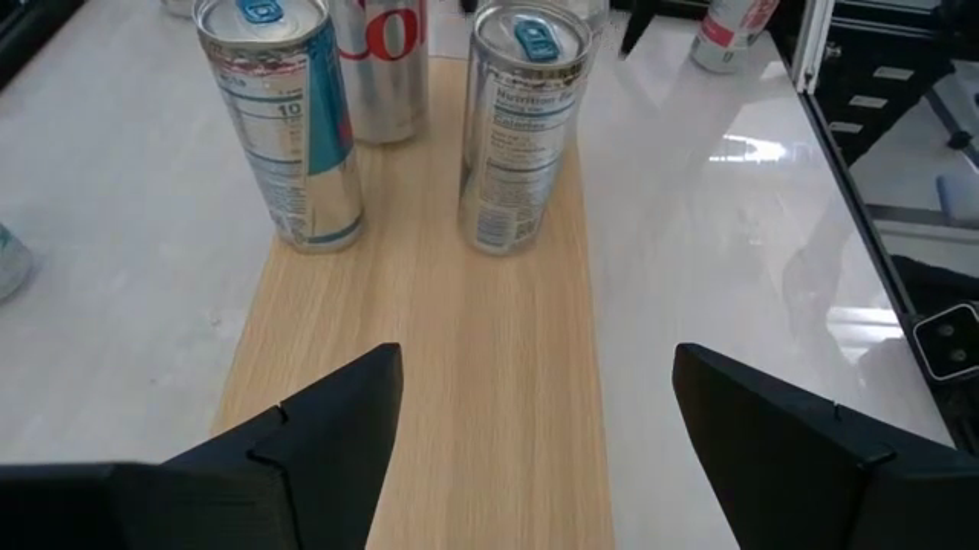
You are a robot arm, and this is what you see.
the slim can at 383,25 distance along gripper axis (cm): 22.3
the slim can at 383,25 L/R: left
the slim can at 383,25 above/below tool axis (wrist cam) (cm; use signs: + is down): -9.7
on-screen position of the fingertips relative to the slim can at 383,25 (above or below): below
